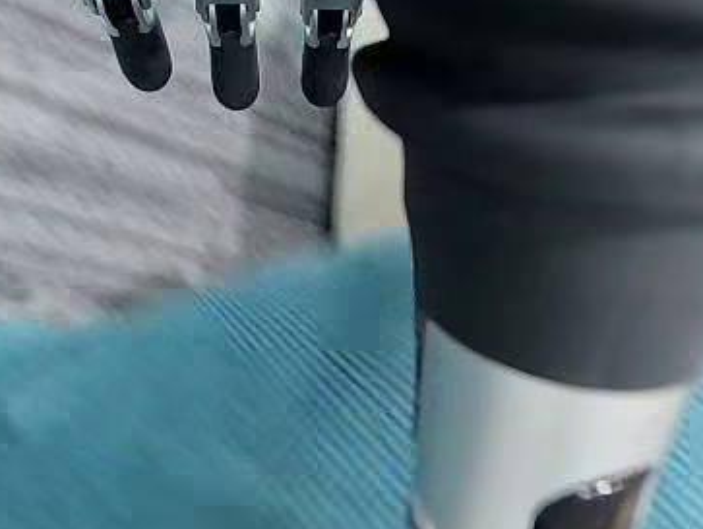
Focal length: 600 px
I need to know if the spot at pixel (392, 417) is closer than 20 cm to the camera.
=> yes
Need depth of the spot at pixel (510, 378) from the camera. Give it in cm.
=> 7.1 cm
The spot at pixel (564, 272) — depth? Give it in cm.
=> 6.3 cm
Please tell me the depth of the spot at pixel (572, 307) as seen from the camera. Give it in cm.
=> 6.5 cm
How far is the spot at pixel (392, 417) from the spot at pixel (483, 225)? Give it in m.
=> 0.065 m
